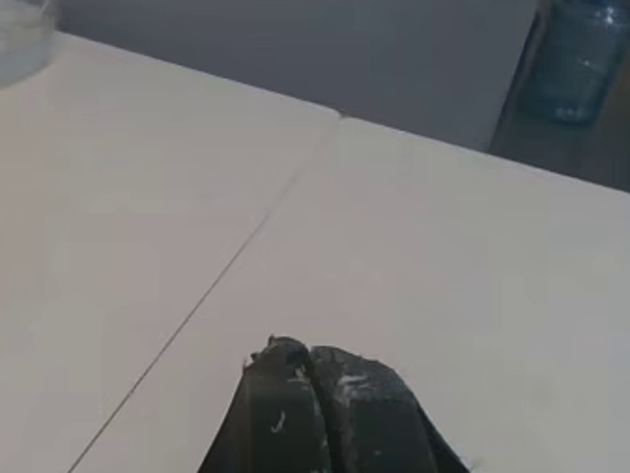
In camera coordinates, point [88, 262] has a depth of 41.0 centimeters.
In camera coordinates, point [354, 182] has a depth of 52.8 centimeters.
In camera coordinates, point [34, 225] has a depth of 43.1 centimeters.
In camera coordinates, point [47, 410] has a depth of 32.2 centimeters.
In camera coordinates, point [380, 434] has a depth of 7.0 centimeters.
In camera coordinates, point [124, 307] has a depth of 38.6 centimeters.
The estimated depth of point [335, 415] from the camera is 7.3 centimeters.
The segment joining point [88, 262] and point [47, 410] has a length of 11.0 centimeters.
